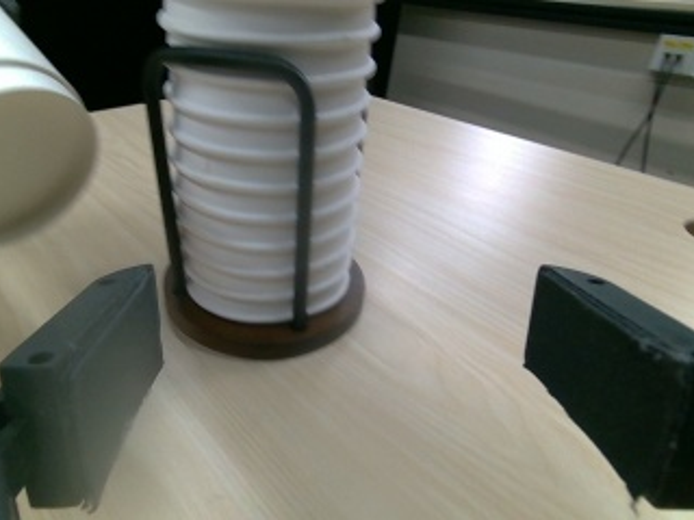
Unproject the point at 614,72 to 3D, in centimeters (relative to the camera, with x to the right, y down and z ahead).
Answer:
(70.5, -49.8, 131.1)

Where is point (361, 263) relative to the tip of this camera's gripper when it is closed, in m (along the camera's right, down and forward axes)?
(0.010, -0.004, 0.179)

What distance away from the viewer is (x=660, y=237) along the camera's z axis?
0.355 metres

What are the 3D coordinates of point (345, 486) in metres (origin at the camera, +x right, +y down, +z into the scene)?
(-0.001, 0.080, 0.167)

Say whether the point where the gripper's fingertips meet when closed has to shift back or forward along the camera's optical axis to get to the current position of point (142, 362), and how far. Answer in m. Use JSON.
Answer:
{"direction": "back", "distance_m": 0.026}

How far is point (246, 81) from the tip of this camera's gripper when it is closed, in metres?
0.090

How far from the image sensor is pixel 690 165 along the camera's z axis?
1265 mm

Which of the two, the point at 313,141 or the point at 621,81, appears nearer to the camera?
the point at 313,141

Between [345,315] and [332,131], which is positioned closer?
[332,131]

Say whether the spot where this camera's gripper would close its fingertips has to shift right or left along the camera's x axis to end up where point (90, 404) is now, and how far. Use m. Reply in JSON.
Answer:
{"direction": "left", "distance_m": 0.036}

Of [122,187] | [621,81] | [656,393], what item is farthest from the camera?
[621,81]

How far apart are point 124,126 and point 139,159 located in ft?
0.322

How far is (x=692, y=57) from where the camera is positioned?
1160 millimetres

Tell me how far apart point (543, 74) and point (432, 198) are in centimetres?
126.9

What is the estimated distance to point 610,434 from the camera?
0.269 feet

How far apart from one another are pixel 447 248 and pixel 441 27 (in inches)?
59.05

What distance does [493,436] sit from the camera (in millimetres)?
192

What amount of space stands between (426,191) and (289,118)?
23.5 centimetres

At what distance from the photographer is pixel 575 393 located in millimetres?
91

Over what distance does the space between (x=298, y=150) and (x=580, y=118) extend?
1.450 m

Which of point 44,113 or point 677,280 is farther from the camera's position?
point 677,280

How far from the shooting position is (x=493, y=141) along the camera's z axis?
50.9cm

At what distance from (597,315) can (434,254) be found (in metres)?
0.225

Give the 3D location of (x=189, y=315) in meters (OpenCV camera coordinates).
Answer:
(-0.074, 0.026, 0.215)

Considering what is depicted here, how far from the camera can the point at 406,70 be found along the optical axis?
5.662ft

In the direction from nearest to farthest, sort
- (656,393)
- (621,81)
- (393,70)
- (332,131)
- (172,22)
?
(656,393), (172,22), (332,131), (621,81), (393,70)

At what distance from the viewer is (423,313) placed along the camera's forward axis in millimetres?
256
